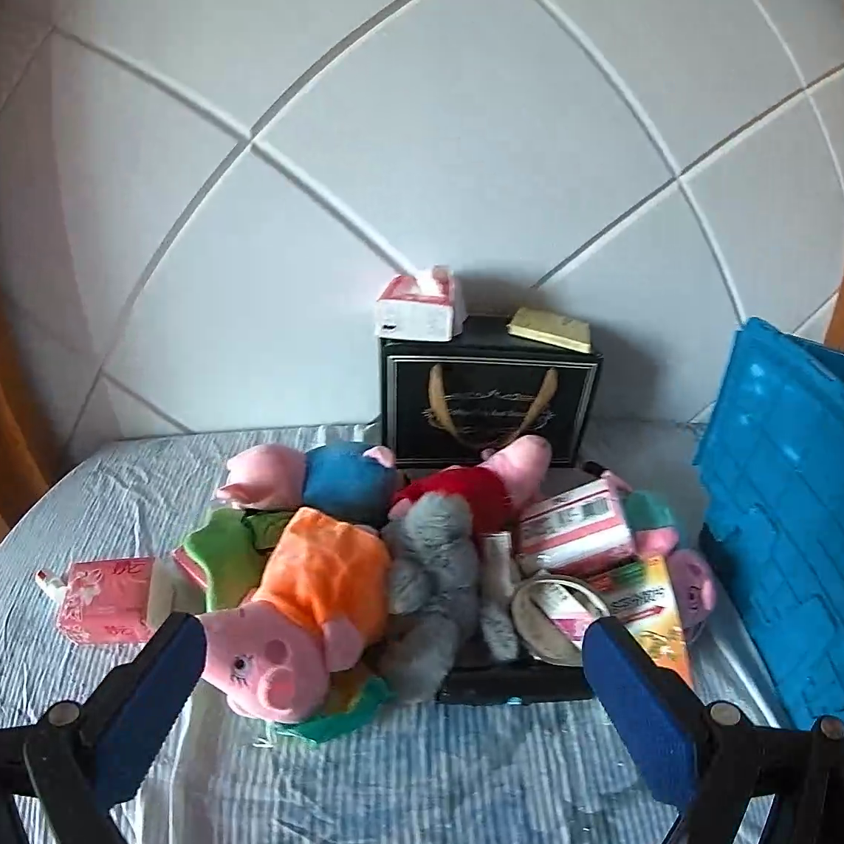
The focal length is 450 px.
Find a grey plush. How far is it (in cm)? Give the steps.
Pixel: (434, 601)
Opposite edges: (397, 520), (452, 667)
Size in the image = √((452 - 397)² + (667 - 520)²) = 157 px
Actual size ≈ 13.8 cm
Distance from the camera = focal length · actual size / size in the image = 450 · 13.8 / 157 = 39.6 cm
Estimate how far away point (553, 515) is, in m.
0.46
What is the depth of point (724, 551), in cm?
41.6
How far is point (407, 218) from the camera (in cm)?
50.9
